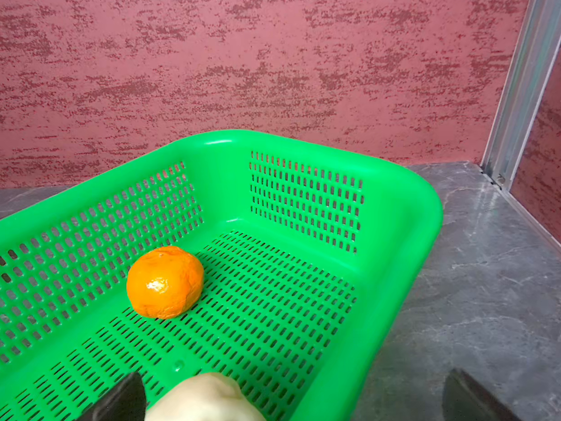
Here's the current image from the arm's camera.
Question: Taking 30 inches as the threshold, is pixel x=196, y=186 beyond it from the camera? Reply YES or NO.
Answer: NO

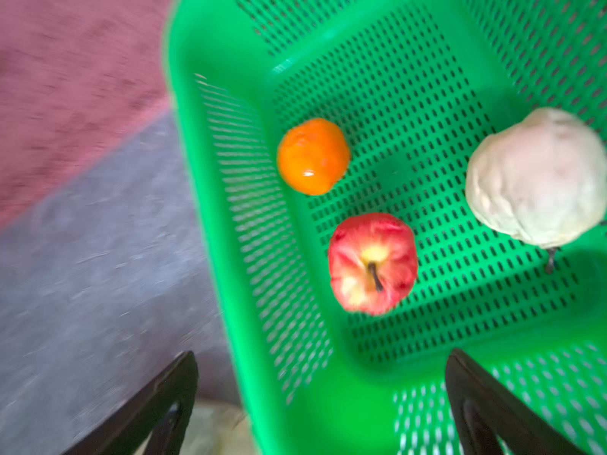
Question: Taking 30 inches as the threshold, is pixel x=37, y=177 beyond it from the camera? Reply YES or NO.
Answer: NO

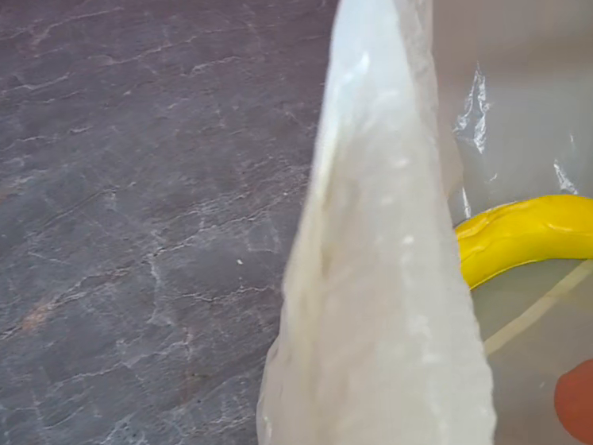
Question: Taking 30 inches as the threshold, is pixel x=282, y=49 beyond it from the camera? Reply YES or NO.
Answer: NO

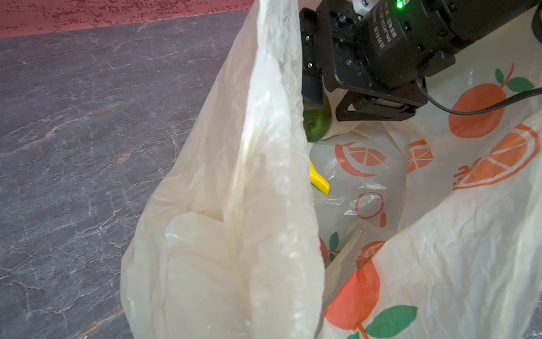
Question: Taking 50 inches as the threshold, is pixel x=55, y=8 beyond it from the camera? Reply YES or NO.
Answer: NO

